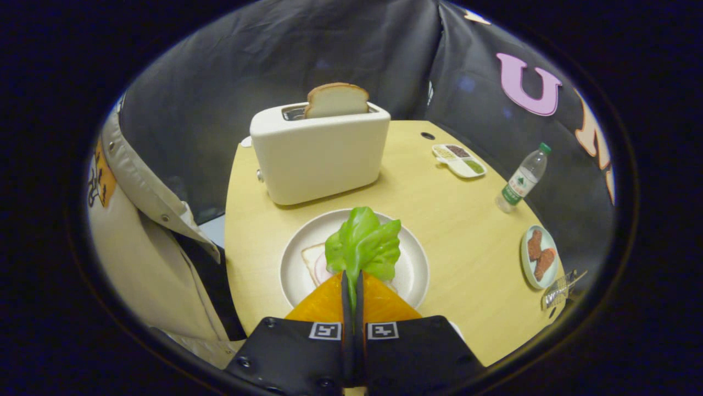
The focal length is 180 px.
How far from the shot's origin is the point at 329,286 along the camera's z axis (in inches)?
4.51

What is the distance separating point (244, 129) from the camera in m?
0.586

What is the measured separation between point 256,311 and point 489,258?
42.2cm

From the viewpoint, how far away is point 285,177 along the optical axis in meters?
0.255

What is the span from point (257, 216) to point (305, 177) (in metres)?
0.127

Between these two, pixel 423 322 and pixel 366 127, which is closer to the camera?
pixel 423 322

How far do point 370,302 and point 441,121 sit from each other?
33.70 inches

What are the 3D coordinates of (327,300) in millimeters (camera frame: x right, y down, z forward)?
(-18, 67, 96)

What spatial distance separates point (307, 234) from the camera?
254 millimetres

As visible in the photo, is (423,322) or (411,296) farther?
(411,296)

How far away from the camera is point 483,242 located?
297mm

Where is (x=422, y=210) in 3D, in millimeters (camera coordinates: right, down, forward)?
(129, 13, 338)

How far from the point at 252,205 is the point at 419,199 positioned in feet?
1.101

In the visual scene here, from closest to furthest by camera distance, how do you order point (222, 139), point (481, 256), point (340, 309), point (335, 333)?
point (335, 333)
point (340, 309)
point (481, 256)
point (222, 139)

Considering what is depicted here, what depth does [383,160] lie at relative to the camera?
431 mm

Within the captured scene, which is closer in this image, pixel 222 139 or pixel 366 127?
pixel 366 127

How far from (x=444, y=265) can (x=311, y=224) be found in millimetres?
231

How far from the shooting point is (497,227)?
0.323 m

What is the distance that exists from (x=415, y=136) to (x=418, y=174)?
0.237 meters

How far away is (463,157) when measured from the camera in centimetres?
46.1

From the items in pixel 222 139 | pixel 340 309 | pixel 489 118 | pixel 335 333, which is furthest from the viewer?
pixel 222 139

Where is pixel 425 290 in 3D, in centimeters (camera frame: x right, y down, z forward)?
(9.1, 13.0, 20.2)

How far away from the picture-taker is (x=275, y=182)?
256 millimetres
